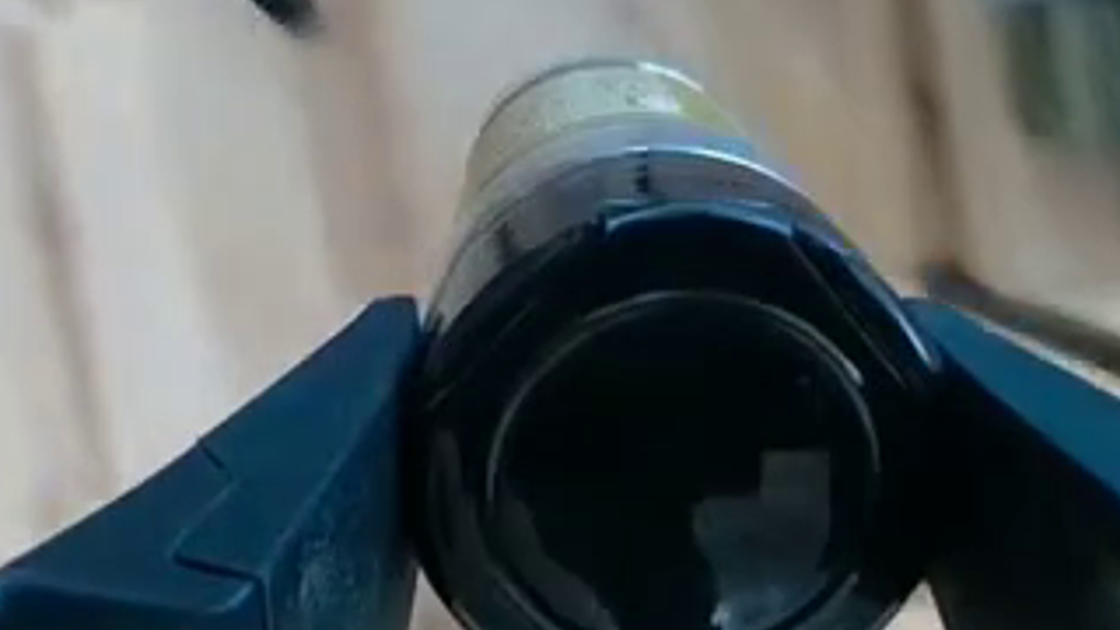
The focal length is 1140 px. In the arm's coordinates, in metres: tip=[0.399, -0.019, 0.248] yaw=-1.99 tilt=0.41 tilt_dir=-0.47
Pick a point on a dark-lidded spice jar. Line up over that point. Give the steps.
Dark-lidded spice jar: pixel (663, 439)
Going straight down, the gripper lands at: (671, 347)
Error right in the image ≈ -0.002 m
Error up in the image ≈ -0.004 m
Image right, in the arm's axes = (cos(yaw), sin(yaw)) = (cos(-1.99), sin(-1.99)) = (-0.407, -0.913)
Image up, in the arm's axes = (-sin(yaw), cos(yaw)) = (0.913, -0.407)
Move = error right × image right + error up × image up = -0.002 × (-0.407, -0.913) + (-0.004) × (0.913, -0.407) = (-0.003, 0.003) m
Goal = tip + move = (0.399, -0.019) + (-0.003, 0.003) = (0.396, -0.016) m
Length of the move = √((-0.003)² + 0.003²) = 0.004 m
Lined up before moving (within 0.02 m)? 0.004 < 0.02, so yes
